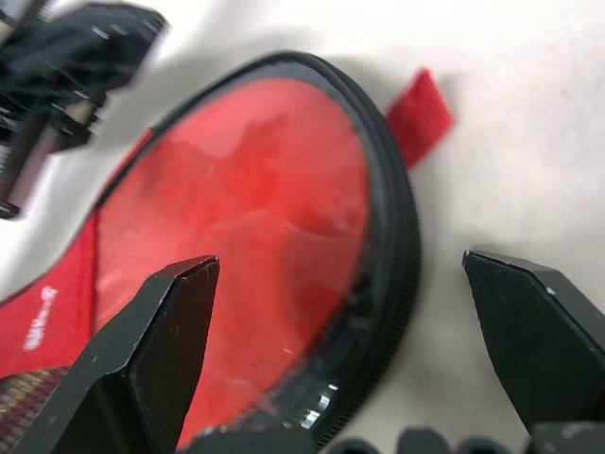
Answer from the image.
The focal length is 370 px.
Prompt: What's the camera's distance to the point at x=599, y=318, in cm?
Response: 6.4 cm.

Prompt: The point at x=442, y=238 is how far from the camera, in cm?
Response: 11.4 cm.

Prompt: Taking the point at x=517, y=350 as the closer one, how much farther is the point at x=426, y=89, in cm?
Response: 4.7 cm.

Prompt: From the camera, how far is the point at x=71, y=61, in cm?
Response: 13.6 cm.

